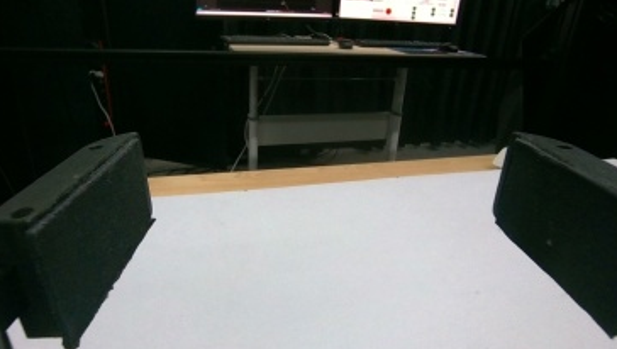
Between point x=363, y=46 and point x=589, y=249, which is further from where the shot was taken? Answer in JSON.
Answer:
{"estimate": "point x=363, y=46"}
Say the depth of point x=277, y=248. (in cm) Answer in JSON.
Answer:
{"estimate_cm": 34}
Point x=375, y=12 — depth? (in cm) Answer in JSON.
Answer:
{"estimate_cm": 173}
